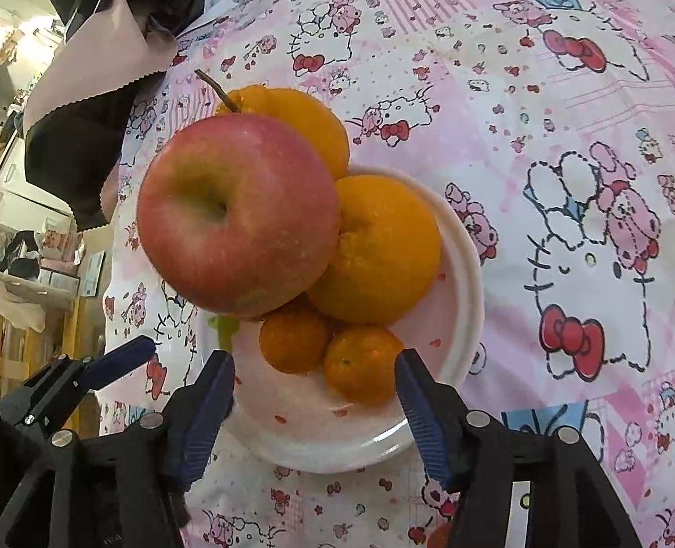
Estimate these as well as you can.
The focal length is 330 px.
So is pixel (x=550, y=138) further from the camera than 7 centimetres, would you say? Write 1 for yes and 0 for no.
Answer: 1
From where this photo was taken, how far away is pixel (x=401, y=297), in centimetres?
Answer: 16.0
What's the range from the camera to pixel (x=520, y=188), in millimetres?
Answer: 177
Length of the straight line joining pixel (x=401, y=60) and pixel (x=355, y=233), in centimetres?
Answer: 20.6
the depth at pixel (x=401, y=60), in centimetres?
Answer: 24.7
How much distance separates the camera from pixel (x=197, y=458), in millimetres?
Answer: 70
